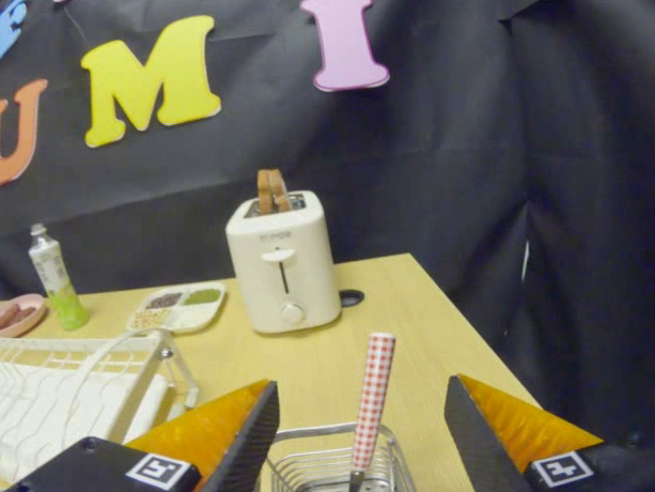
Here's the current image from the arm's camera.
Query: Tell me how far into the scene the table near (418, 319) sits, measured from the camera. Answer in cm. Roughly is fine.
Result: It's roughly 42 centimeters from the lens.
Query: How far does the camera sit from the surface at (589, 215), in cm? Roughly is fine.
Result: 51 centimeters.
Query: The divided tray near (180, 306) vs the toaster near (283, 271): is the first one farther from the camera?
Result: yes
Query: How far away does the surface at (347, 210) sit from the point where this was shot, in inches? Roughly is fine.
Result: 29 inches from the camera.
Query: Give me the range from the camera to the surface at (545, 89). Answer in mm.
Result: Close to 552 millimeters.
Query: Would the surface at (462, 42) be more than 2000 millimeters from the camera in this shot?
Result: no
